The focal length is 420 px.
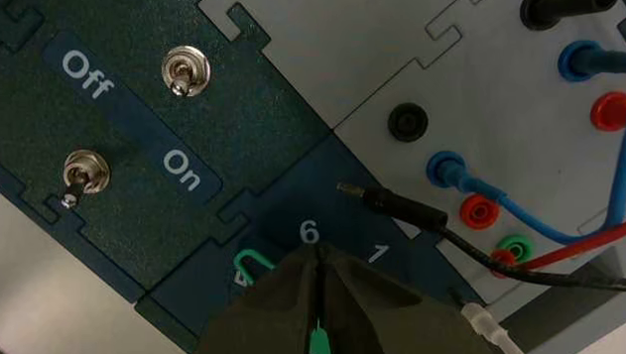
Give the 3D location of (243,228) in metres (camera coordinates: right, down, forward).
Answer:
(-0.027, 0.020, 0.162)

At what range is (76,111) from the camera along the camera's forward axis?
0.146 metres

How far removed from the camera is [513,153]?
0.157m

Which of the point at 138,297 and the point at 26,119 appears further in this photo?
the point at 138,297

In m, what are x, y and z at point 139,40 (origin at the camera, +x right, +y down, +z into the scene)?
(-0.058, -0.046, 0.140)

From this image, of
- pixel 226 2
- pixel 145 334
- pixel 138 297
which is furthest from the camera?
pixel 145 334

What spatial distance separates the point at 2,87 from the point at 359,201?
13.4cm

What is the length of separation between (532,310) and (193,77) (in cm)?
17.6

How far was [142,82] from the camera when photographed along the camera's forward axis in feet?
0.472

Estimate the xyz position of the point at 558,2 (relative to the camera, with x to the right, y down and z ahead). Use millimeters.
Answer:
(73, -52, 129)

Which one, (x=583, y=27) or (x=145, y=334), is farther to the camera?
(x=145, y=334)

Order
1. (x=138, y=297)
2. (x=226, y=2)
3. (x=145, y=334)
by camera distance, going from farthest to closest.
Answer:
(x=145, y=334), (x=138, y=297), (x=226, y=2)

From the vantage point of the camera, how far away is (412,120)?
150 mm

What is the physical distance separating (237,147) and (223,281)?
56 mm

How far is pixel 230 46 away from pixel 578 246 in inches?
4.50

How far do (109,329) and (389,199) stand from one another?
0.230m

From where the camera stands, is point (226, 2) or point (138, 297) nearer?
point (226, 2)

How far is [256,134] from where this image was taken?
0.151 m

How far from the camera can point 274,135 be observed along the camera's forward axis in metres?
0.151

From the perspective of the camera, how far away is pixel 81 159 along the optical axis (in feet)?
0.489

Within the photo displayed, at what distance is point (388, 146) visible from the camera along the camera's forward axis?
0.155m

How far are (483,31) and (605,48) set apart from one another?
0.042 meters

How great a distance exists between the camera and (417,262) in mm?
169
